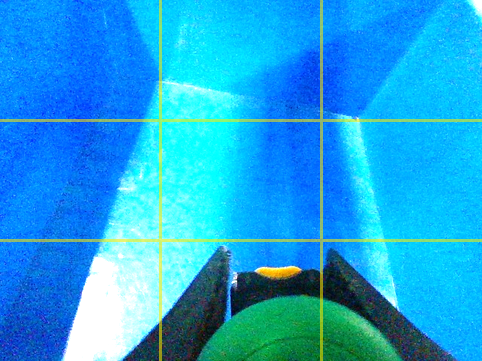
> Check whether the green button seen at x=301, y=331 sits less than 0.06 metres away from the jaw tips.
Yes
